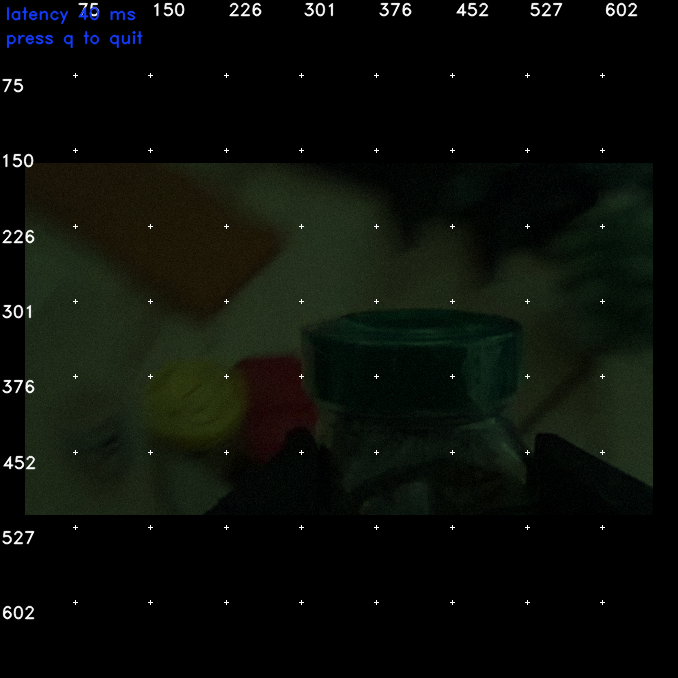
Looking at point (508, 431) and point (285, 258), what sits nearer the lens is point (508, 431).
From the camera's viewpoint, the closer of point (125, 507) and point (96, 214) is point (125, 507).
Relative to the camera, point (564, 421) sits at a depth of 44.9 cm.
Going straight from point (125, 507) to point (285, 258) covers 25.0 cm.
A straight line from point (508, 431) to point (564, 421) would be 39.3 cm long.
